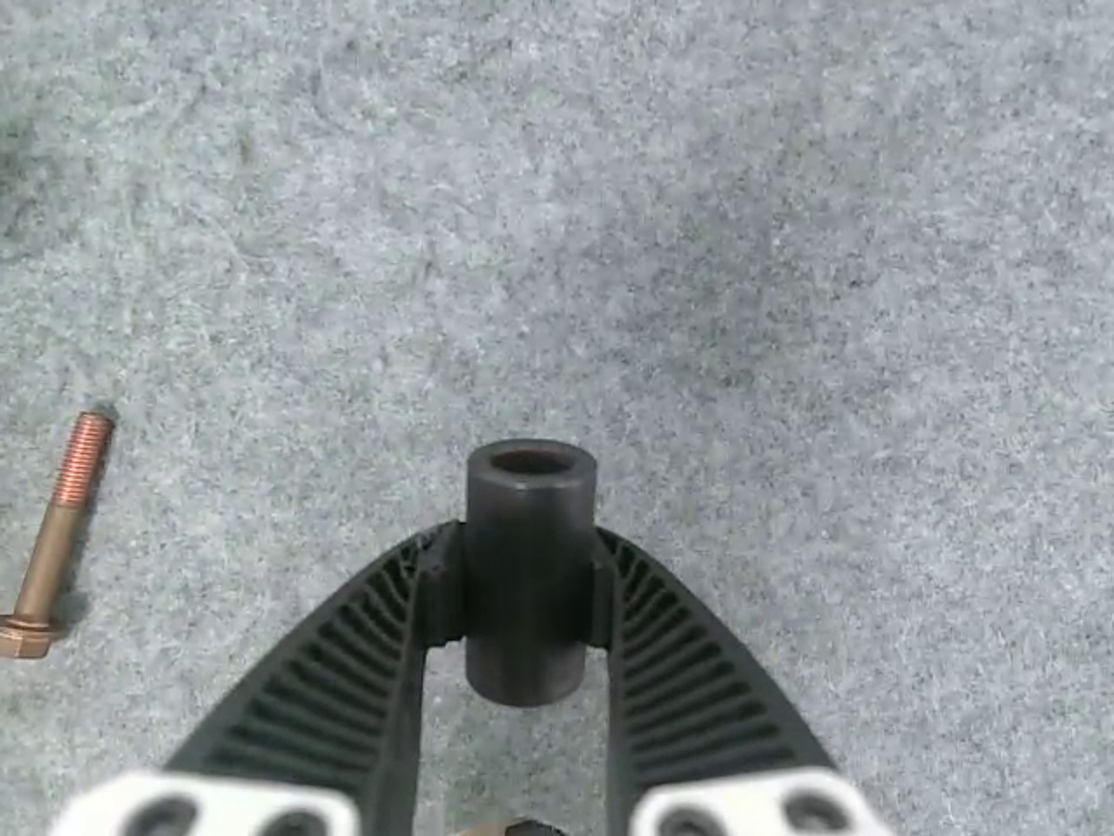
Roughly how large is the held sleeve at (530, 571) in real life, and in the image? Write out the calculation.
Physical span ≈ 4.4 cm
Edges: (530, 439), (530, 706)
Span in the image = 706 - 439 = 267 px
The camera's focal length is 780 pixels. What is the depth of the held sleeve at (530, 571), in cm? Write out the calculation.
Distance = focal length × physical span / span in the image = 780 × 4.4 / 267 = 12.9 cm
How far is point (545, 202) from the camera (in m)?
0.265
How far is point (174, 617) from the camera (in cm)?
24.9
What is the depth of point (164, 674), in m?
0.247
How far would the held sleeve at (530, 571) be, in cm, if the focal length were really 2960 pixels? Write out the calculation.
Distance = focal length × physical span / span in the image = 2960 × 4.4 / 267 = 48.8 cm
